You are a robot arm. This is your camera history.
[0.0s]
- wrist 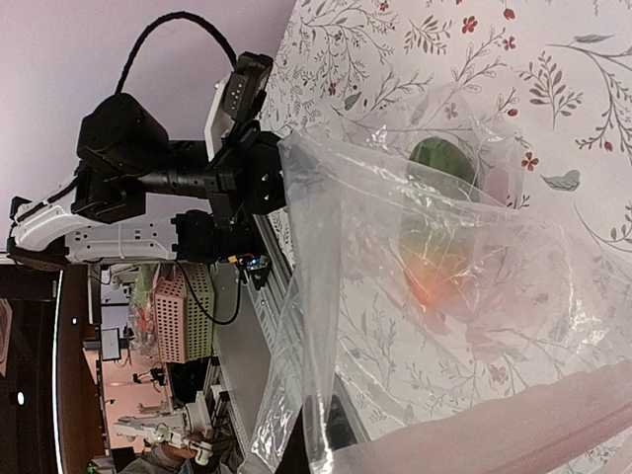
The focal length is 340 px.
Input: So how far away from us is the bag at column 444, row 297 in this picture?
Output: ~0.226m
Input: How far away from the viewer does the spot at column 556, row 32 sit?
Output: ~0.161m
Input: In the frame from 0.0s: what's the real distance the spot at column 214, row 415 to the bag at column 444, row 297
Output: ~0.976m
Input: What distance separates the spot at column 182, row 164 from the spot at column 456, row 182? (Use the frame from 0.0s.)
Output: ~0.238m
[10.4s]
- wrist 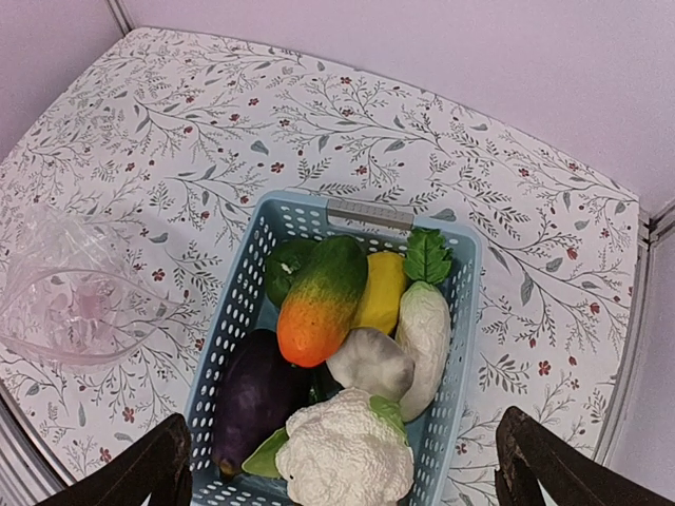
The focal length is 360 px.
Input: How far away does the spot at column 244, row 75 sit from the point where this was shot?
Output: ~0.538m
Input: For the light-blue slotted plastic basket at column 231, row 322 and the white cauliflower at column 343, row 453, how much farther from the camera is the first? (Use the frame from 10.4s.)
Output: ~0.089m
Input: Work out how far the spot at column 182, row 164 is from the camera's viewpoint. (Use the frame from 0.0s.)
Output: ~0.292m
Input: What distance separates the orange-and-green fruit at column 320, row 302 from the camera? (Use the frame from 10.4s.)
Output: ~0.259m
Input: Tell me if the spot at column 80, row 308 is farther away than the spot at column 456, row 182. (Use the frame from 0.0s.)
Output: yes
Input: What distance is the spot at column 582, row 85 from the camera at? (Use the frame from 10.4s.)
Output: ~0.351m
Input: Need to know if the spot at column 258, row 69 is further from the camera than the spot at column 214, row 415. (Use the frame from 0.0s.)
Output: no
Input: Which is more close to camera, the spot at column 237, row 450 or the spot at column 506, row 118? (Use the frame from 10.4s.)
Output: the spot at column 237, row 450
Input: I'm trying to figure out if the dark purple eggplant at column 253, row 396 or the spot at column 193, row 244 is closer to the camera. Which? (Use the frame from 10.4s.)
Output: the dark purple eggplant at column 253, row 396
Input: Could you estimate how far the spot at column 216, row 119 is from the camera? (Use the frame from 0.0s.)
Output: ~0.257m
